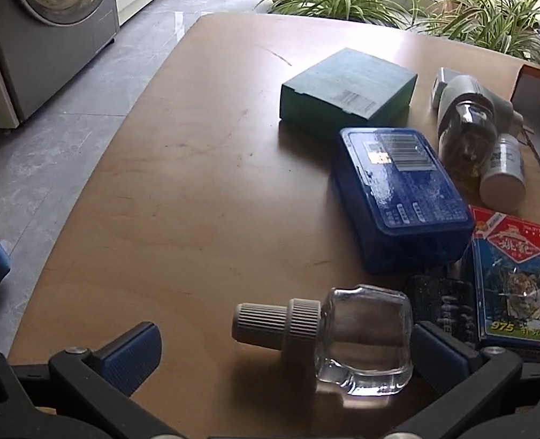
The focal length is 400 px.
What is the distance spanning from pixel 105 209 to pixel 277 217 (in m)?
0.10

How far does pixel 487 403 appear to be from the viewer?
6.8 cm

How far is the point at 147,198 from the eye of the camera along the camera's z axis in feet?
0.78

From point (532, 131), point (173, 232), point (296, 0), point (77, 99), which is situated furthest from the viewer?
point (296, 0)

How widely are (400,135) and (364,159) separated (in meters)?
0.04

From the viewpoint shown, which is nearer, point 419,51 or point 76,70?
point 419,51

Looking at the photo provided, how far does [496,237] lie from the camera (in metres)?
0.20

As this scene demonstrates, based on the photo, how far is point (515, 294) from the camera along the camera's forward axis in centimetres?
17.3

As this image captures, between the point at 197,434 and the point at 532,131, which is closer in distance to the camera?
the point at 197,434

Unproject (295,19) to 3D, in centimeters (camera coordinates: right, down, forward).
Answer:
(3.0, -24.8, 45.2)

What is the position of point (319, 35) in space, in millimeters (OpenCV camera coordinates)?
(54, -208, 416)

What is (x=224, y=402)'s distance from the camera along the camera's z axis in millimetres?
158

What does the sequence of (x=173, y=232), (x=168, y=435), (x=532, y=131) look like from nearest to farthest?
(x=168, y=435) < (x=173, y=232) < (x=532, y=131)

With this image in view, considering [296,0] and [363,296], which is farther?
[296,0]

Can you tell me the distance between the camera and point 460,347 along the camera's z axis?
10.3 centimetres

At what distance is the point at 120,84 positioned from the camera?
1066mm

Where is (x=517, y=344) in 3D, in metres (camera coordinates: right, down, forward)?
(0.116, 0.058, 0.156)

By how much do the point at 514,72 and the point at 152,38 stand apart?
1235 millimetres

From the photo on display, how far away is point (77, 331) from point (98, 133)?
0.84 metres

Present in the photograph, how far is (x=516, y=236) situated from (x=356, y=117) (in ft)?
0.41

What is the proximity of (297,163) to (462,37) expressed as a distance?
3.541 feet

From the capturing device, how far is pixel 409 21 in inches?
51.26

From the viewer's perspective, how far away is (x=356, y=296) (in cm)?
14.8
